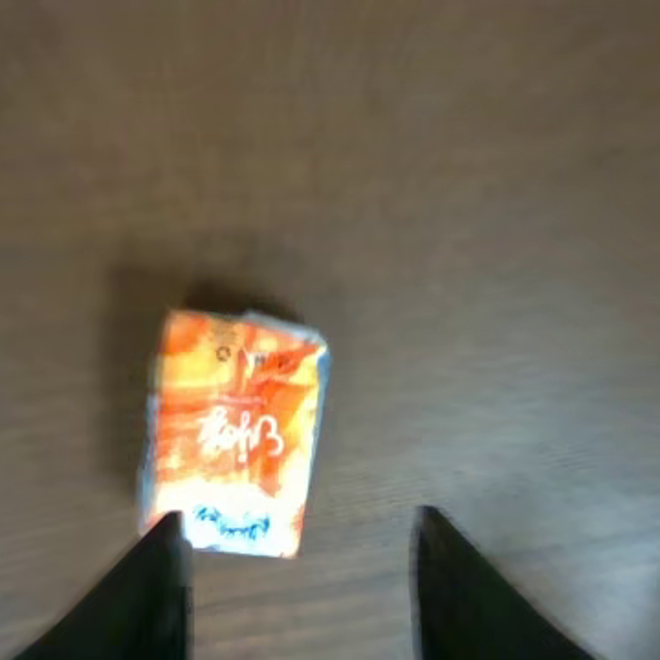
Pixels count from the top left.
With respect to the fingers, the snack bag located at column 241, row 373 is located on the left.
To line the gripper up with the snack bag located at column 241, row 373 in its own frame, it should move 2.0 cm to the left and 2.1 cm down.
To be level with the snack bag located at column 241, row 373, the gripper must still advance 9.1 cm.
